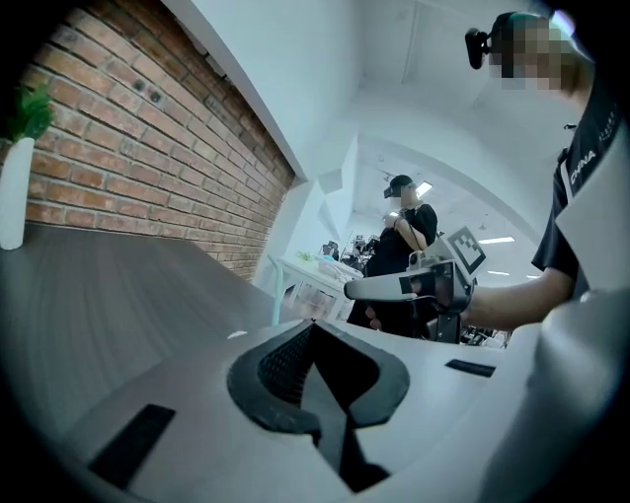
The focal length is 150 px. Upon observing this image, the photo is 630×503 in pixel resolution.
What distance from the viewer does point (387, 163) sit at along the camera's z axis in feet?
8.863

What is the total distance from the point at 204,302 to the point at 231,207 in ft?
2.033

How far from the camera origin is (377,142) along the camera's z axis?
121.6 cm

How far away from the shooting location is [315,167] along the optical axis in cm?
117.3

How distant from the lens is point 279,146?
78.3 cm

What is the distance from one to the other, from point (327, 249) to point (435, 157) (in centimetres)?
282.4

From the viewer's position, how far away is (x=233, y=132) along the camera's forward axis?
20.65 inches

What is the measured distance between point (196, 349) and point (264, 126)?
3.249 ft

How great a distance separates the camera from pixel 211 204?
2.025 feet

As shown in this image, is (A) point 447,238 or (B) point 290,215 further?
(B) point 290,215

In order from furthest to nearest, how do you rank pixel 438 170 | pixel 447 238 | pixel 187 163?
1. pixel 438 170
2. pixel 187 163
3. pixel 447 238

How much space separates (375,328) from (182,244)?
706 millimetres

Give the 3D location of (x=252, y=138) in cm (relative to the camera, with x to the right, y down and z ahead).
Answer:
(-33.3, -60.1, 63.9)

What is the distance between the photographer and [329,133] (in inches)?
44.85

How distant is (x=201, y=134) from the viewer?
403 millimetres

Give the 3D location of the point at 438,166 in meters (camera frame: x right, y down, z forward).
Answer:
(1.222, -0.833, 1.088)

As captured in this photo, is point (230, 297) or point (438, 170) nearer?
point (230, 297)
